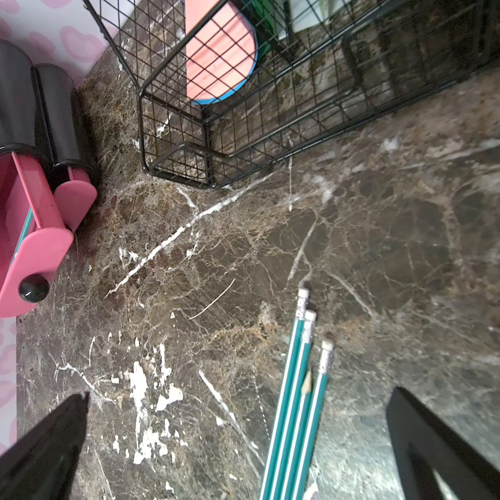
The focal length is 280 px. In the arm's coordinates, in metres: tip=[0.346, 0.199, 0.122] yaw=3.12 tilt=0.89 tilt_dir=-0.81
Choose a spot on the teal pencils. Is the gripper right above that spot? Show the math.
Teal pencils: at (296, 390)
Going straight down, the gripper lands at: (345, 355)
Error right in the picture ≈ -0.031 m
Error up in the picture ≈ -0.026 m
Picture right, in the arm's axes = (cos(yaw), sin(yaw)) = (cos(3.12), sin(3.12)) = (-1.000, 0.022)
Picture up, in the arm's axes = (-sin(yaw), cos(yaw)) = (-0.022, -1.000)
Move = error right × picture right + error up × picture up = -0.031 × (-1.000, 0.022) + (-0.026) × (-0.022, -1.000) = (0.032, 0.025) m
New position = tip + move = (0.346, 0.199) + (0.032, 0.025) = (0.378, 0.224) m
Length of the move = √(0.032² + 0.025²) = 0.041 m
Lined up (within 0.02 m)? 0.041 ≥ 0.02, so no
